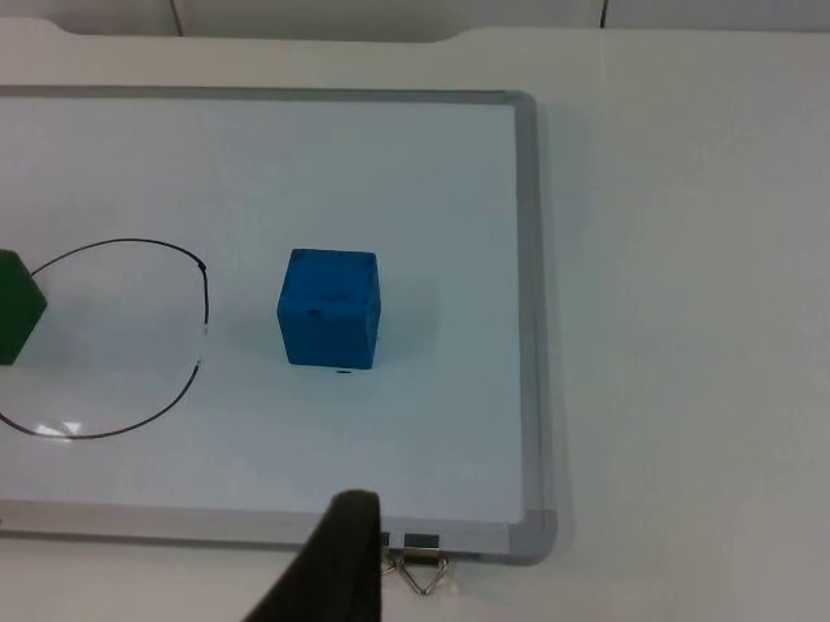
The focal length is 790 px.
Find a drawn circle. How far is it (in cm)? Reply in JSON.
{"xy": [110, 353], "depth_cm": 47.8}
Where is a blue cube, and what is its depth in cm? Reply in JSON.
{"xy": [330, 298], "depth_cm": 42.9}
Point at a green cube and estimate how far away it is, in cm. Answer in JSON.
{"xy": [21, 297], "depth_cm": 46.2}
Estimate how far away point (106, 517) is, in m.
0.411
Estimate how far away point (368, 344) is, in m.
0.445
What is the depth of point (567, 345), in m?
0.474
